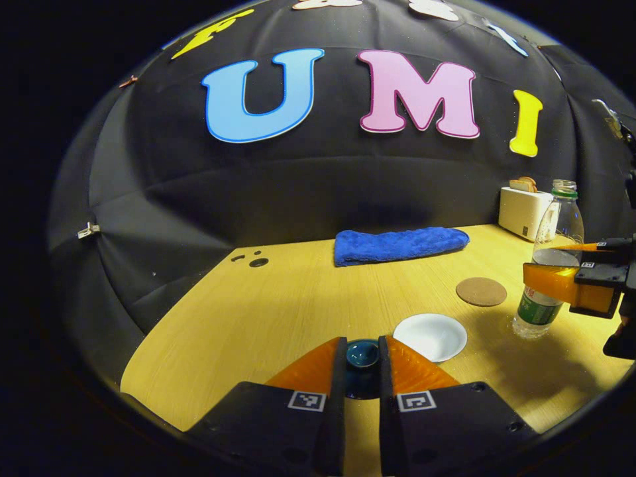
Query: Who's farther from the camera here, the wooden table at [278, 311] or the dark blue teacup lid at [362, 354]?
Result: The wooden table
Query: Based on this photo, what's the distance between the wooden table at [278, 311] and the round cork coaster at [481, 292]? Measure in cm.
Result: 35.7cm
Query: Is it the white teacup at [430, 335] or the round cork coaster at [481, 292] that's closer to the camera?
Result: The white teacup
Query: distance from camera to the point at [304, 328]? Measure in cm.
Result: 28.8cm
Query: If I drew a straight line from the dark blue teacup lid at [362, 354] to the white teacup at [430, 335], how long would it be? Measure in cm.
Result: 13.3cm
